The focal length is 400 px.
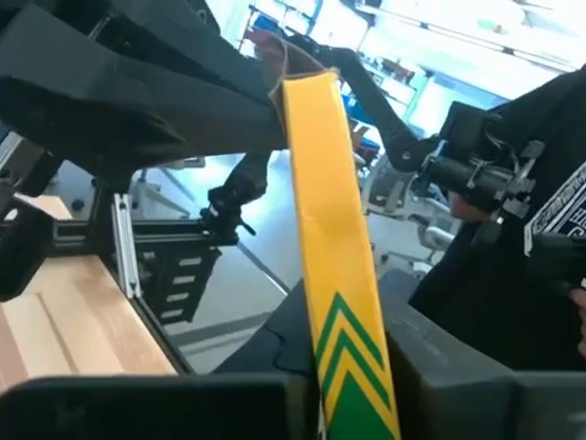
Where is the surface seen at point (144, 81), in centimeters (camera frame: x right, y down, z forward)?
(-4.0, -3.7, 10.7)

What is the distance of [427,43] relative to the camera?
4.74 meters

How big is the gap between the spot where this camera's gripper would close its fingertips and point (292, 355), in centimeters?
4.7

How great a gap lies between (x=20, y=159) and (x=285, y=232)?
326.5 centimetres

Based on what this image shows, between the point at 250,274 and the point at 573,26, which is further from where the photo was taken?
the point at 573,26

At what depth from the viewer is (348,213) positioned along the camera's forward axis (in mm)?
61

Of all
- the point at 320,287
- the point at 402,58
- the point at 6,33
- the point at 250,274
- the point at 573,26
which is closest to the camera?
the point at 320,287

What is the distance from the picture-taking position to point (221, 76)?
108 mm

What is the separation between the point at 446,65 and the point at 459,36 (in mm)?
337

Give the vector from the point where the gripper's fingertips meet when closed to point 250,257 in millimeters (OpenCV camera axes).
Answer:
(-303, 238, 2642)

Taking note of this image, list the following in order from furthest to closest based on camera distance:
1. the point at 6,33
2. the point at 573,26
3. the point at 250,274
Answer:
the point at 573,26 → the point at 250,274 → the point at 6,33

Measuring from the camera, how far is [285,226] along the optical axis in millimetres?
3507

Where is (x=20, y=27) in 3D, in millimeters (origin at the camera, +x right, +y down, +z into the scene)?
(-70, -50, 103)

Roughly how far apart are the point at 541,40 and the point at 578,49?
35.6 cm

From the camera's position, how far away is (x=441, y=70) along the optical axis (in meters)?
4.70

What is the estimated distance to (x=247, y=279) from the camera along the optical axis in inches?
97.60

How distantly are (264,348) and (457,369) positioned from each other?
0.03 metres

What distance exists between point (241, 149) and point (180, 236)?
646 millimetres

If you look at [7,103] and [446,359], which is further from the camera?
[7,103]

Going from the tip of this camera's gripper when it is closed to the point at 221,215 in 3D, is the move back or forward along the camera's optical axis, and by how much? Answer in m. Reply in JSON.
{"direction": "forward", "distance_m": 0.675}

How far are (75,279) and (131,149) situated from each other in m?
0.50

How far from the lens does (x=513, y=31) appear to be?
4.20 meters

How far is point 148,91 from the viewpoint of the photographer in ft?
0.35

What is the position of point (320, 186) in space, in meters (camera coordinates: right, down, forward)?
(0.004, -0.005, 0.063)

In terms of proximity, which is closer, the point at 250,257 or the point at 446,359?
the point at 446,359

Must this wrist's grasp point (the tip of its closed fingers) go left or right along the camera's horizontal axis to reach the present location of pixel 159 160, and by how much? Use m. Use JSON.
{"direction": "left", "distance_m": 0.058}

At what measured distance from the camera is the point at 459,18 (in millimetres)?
4476
